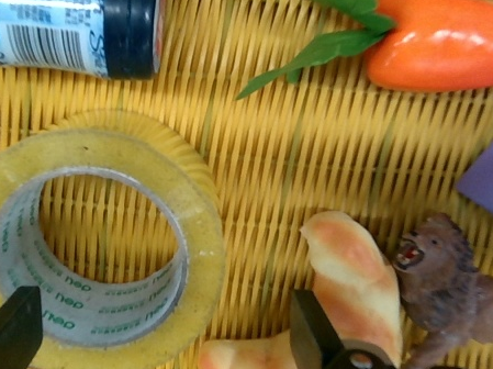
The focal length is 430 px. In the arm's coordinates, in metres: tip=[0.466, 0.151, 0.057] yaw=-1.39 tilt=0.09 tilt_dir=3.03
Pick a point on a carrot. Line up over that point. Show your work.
Carrot: pixel (452, 41)
Going straight down, the gripper lands at: (172, 280)
Error right in the picture ≈ 0.112 m
Error up in the picture ≈ 0.096 m
Picture right, in the arm's axes = (cos(yaw), sin(yaw)) = (cos(-1.39), sin(-1.39)) = (0.180, -0.984)
Picture up, in the arm's axes = (-sin(yaw), cos(yaw)) = (0.984, 0.180)
Move = error right · picture right + error up · picture up = 0.112 · (0.180, -0.984) + 0.096 · (0.984, 0.180) = (0.115, -0.093) m
New position = tip + move = (0.466, 0.151) + (0.115, -0.093) = (0.581, 0.058) m
Distance to move = √(0.115² + (-0.093)²) = 0.148 m
Lined up before moving (within 0.02 m)? 0.148 ≥ 0.02, so no
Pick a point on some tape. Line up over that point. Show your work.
Tape: pixel (105, 330)
Going straight down, the gripper lands at: (172, 280)
Error right in the picture ≈ -0.032 m
Error up in the picture ≈ -0.030 m
Picture right, in the arm's axes = (cos(yaw), sin(yaw)) = (cos(-1.39), sin(-1.39)) = (0.180, -0.984)
Picture up, in the arm's axes = (-sin(yaw), cos(yaw)) = (0.984, 0.180)
Move = error right · picture right + error up · picture up = -0.032 · (0.180, -0.984) + (-0.030) · (0.984, 0.180) = (-0.035, 0.026) m
New position = tip + move = (0.466, 0.151) + (-0.035, 0.026) = (0.431, 0.177) m
Distance to move = √((-0.035)² + 0.026²) = 0.044 m
Lined up before moving (within 0.02 m)? 0.044 ≥ 0.02, so no
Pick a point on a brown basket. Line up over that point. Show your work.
Brown basket: pixel (331, 142)
Going straight down, the gripper lands at: (172, 280)
Error right in the picture ≈ 0.076 m
Error up in the picture ≈ 0.050 m
Picture right, in the arm's axes = (cos(yaw), sin(yaw)) = (cos(-1.39), sin(-1.39)) = (0.180, -0.984)
Picture up, in the arm's axes = (-sin(yaw), cos(yaw)) = (0.984, 0.180)
Move = error right · picture right + error up · picture up = 0.076 · (0.180, -0.984) + 0.050 · (0.984, 0.180) = (0.063, -0.066) m
New position = tip + move = (0.466, 0.151) + (0.063, -0.066) = (0.529, 0.085) m
Distance to move = √(0.063² + (-0.066)²) = 0.091 m
Lined up before moving (within 0.02 m)? 0.091 ≥ 0.02, so no
